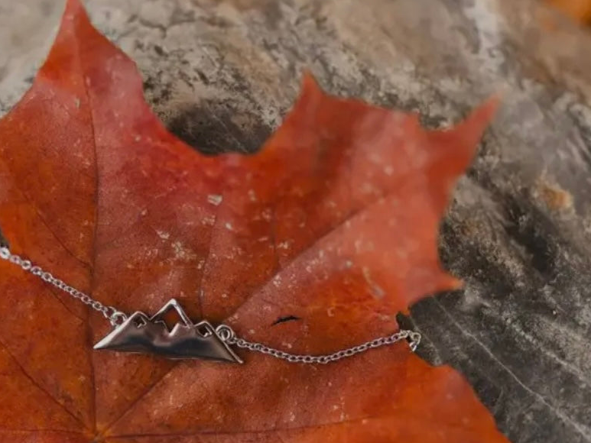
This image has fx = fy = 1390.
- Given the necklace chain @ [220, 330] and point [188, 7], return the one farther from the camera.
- point [188, 7]
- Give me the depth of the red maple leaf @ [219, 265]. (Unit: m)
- approximately 0.31 m
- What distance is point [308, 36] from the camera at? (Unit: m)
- approximately 0.35 m
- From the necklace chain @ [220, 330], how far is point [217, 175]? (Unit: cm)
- approximately 4 cm
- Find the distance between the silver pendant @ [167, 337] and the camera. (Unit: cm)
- approximately 31 cm
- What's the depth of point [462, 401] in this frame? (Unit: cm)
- approximately 29 cm
